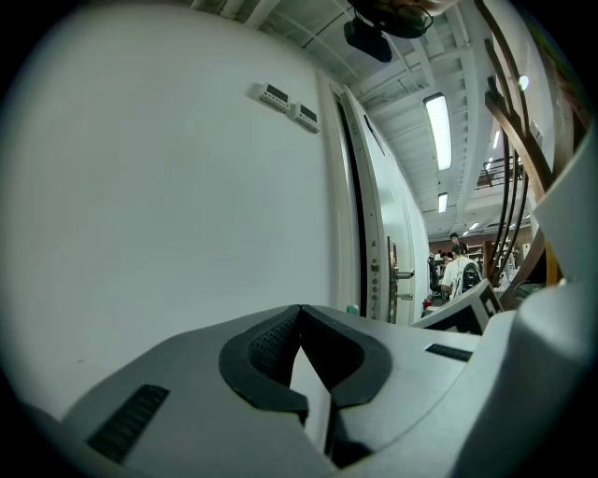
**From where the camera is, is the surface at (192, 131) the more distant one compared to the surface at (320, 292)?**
No

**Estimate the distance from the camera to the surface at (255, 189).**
The surface at (255, 189) sits about 23.5 centimeters away.

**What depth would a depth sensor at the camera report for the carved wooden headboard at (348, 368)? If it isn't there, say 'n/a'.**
n/a

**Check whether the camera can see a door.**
Yes

